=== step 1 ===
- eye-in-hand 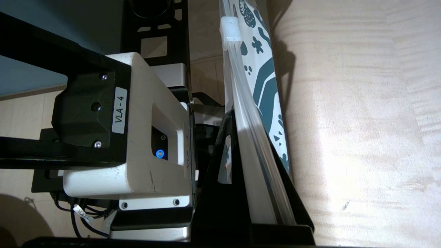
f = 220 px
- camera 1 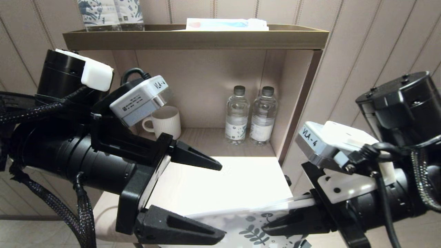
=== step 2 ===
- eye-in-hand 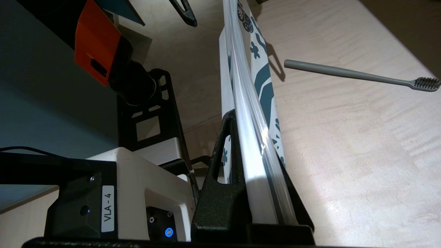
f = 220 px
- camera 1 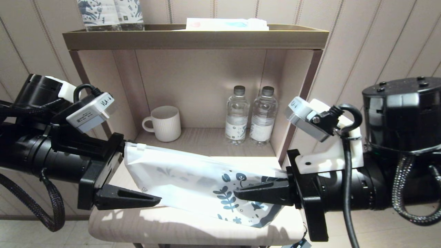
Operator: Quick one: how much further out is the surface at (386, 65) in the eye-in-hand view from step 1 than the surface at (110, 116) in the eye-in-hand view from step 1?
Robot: 8.2 centimetres
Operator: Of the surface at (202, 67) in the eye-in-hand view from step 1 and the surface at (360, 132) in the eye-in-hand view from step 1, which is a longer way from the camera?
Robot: The surface at (202, 67) in the eye-in-hand view from step 1
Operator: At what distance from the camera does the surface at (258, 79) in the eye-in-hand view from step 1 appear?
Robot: 14.4 centimetres
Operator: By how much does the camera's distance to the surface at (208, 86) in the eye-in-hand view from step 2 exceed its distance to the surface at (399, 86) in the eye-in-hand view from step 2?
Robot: 107.4 centimetres
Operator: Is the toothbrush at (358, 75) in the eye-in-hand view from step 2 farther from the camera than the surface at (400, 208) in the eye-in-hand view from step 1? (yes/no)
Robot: Yes
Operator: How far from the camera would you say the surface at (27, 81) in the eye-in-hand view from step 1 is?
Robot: 115.5 centimetres
